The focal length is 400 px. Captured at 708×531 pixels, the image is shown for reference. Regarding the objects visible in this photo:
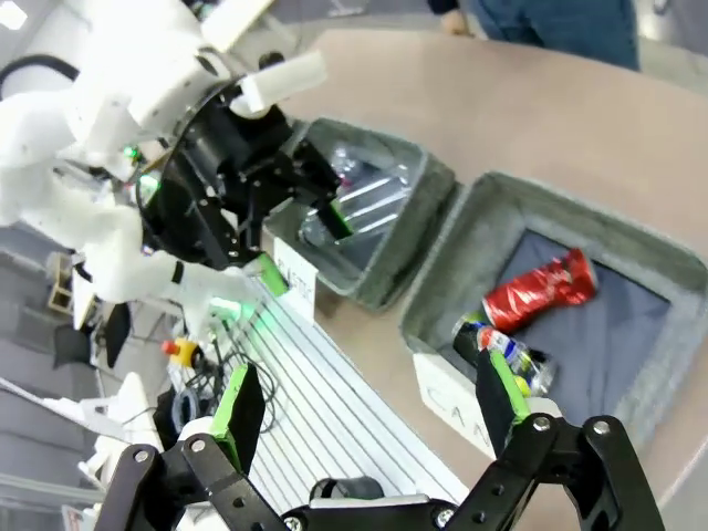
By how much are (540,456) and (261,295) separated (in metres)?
0.90

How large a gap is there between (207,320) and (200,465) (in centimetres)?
96.2

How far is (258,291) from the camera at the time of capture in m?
0.96

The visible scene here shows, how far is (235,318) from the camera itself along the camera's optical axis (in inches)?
38.61

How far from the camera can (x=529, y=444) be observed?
0.09 metres

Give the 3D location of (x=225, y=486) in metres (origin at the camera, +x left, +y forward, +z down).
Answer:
(0.028, 0.082, 0.048)

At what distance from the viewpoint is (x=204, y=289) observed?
3.208ft

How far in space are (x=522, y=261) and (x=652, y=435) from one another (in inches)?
10.02

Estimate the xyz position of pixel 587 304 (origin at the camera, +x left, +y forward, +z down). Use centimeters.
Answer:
(-26.5, 38.7, 2.9)

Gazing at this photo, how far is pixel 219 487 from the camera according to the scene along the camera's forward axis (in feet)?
0.27

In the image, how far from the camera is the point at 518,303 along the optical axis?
1.348ft

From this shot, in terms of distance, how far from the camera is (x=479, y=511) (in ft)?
0.23

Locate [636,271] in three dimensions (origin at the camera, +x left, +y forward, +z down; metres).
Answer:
(-0.313, 0.357, -0.007)

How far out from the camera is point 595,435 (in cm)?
8.3

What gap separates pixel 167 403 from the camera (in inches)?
41.33
